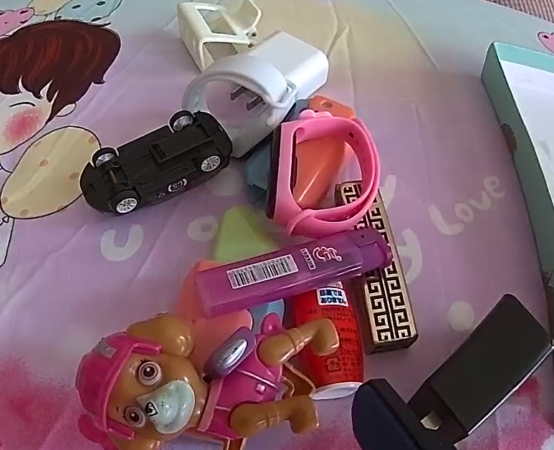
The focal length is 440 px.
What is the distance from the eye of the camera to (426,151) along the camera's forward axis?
9.52 inches

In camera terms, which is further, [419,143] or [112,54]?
[112,54]

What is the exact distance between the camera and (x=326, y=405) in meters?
0.167

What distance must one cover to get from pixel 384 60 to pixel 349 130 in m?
0.108

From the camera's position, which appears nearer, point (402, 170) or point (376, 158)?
point (376, 158)

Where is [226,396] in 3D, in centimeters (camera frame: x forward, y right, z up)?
(13.4, -1.5, -5.5)

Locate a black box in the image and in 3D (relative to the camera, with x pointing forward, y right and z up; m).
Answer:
(485,373), at (0.140, 0.078, -0.050)

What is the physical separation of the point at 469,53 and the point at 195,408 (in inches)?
12.14

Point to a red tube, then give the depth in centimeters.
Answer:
(344, 363), 16.0 centimeters

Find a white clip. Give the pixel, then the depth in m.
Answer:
(216,29), 0.256 m

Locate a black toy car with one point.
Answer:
(159,169)

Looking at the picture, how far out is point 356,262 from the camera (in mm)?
174

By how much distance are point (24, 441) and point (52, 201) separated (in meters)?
0.127

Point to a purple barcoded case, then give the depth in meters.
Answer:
[292, 269], 0.168 meters

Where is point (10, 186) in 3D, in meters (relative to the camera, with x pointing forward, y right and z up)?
(0.218, -0.151, 0.025)

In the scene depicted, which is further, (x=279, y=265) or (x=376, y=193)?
(x=376, y=193)

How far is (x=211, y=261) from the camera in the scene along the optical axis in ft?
0.579

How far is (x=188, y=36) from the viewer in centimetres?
26.3

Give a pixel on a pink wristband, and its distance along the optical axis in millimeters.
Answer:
[324,173], 209 millimeters

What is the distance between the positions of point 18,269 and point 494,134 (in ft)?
0.936

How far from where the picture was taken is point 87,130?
0.785ft

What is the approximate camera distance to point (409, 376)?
175mm

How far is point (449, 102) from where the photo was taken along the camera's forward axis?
265 millimetres
